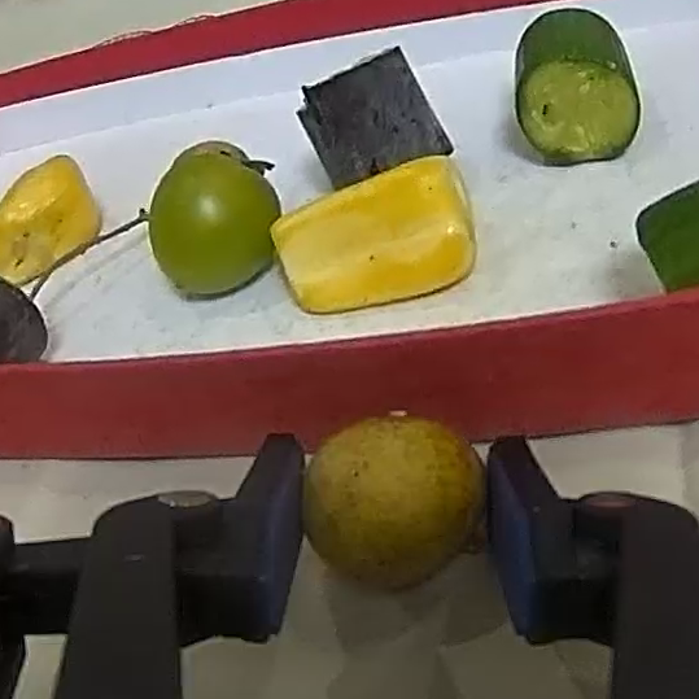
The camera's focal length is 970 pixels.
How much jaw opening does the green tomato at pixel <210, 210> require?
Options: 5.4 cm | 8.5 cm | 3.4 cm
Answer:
3.4 cm
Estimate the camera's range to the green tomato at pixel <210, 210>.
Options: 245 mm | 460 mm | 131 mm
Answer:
245 mm
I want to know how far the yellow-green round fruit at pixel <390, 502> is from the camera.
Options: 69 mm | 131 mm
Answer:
131 mm
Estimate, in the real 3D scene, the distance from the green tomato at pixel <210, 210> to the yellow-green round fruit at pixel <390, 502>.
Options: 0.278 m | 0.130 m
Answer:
0.130 m
